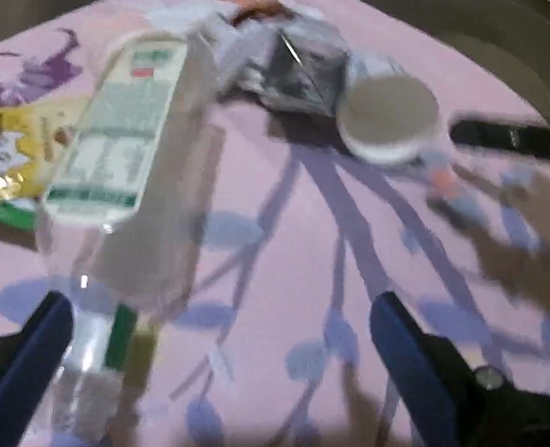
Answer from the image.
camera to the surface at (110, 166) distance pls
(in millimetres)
The depth is 140 millimetres.
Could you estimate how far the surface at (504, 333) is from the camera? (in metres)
It's about 0.203 metres away.
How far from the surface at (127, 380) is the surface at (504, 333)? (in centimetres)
21.2 centimetres or so.
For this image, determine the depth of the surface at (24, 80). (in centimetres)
The camera is 26.3 centimetres from the surface at (24, 80).
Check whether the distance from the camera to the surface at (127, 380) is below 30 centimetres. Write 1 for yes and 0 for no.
1
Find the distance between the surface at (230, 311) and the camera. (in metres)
Approximately 0.182 metres.
